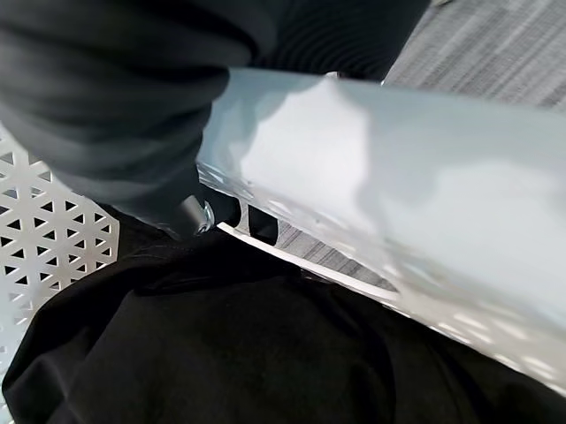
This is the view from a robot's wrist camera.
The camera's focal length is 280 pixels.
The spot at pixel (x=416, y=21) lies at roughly 70 mm from the camera.
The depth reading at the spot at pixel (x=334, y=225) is 64 mm.
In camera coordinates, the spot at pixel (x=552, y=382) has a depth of 66 mm.
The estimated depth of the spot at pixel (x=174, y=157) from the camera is 64 mm.
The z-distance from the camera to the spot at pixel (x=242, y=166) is 68 mm.
